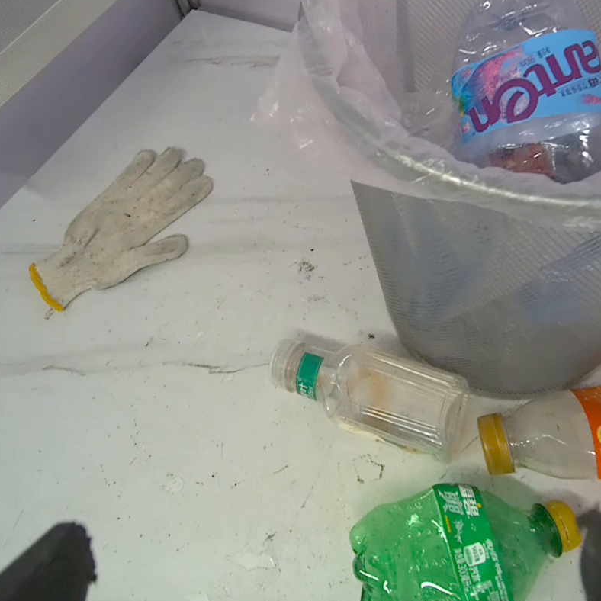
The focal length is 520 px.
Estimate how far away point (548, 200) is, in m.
0.187
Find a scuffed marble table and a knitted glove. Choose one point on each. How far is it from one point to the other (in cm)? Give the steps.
Scuffed marble table: at (94, 410), depth ~ 48.4 cm
Knitted glove: at (120, 227), depth ~ 58.9 cm
Gap across the image ~ 16.7 cm
Depth gap = 58.9 - 48.4 = 10.5 cm
Distance = sqrt(gap across the image**2 + depth gap**2) = sqrt(16.7**2 + 10.5**2) = 19.7 cm
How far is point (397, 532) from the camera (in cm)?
35.1
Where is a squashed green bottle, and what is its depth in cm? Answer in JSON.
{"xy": [444, 560], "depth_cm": 33.6}
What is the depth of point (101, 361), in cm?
51.0
